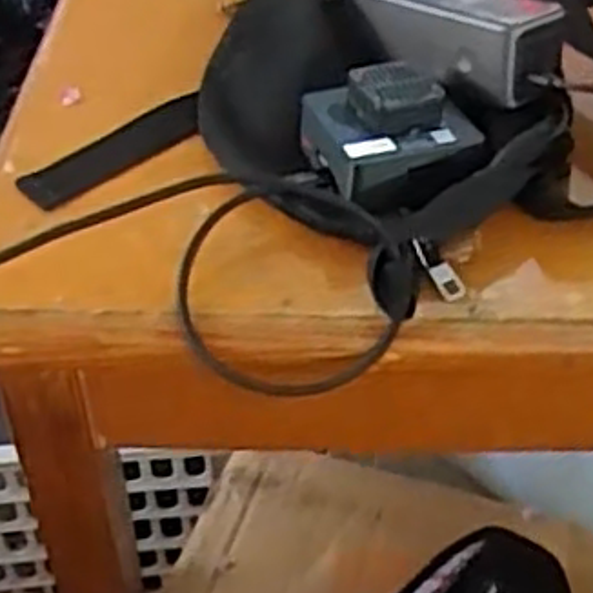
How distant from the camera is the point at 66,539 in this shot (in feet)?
2.224

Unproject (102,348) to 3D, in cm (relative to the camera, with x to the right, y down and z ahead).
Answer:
(-9.0, 2.3, 51.9)

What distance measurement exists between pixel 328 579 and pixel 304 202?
30.8 centimetres

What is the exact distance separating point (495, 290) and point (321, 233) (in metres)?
0.091

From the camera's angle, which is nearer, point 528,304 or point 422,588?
point 528,304

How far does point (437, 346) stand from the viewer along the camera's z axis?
51.1cm

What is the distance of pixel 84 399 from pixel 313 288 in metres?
0.137

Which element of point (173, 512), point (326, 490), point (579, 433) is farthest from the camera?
point (173, 512)

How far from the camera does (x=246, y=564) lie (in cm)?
75.4

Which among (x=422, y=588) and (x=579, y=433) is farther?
(x=422, y=588)

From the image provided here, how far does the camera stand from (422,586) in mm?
668

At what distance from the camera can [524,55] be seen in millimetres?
558

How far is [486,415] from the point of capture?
0.560 metres

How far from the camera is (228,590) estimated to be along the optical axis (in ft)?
2.436

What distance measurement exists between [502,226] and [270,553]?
325 millimetres

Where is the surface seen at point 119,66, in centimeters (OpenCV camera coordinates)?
(-13.0, -16.9, 79.3)

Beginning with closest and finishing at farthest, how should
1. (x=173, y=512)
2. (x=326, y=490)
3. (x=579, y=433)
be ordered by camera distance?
1. (x=579, y=433)
2. (x=326, y=490)
3. (x=173, y=512)

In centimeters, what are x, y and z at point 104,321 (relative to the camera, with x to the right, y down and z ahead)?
(-8.9, 1.1, 51.9)

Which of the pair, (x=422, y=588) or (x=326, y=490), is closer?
(x=422, y=588)

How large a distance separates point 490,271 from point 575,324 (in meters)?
0.050

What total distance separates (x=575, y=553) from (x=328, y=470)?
0.182m

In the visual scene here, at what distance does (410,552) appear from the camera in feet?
2.440

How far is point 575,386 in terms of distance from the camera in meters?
0.530
